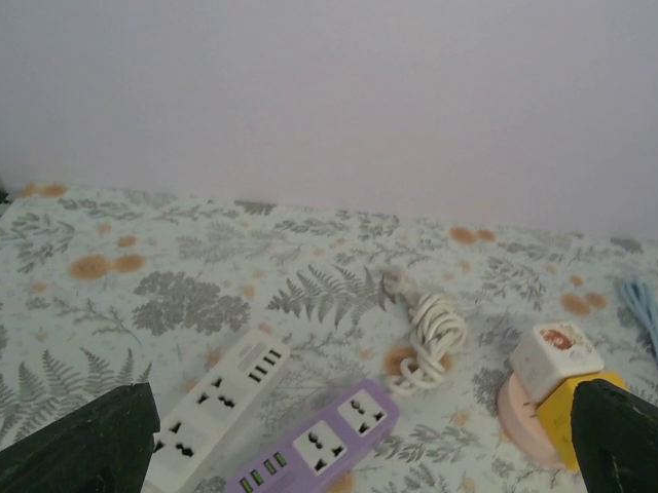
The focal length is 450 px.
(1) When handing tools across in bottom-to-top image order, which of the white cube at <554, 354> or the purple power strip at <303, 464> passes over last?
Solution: the white cube
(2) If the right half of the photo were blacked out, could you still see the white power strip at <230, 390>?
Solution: yes
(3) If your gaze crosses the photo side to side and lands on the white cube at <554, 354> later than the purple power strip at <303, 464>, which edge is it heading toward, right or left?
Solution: right
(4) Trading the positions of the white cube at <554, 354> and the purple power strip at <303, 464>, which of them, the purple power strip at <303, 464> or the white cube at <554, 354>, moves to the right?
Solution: the purple power strip
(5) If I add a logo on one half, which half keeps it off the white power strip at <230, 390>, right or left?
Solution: right
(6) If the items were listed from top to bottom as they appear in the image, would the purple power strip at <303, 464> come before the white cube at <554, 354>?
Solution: no
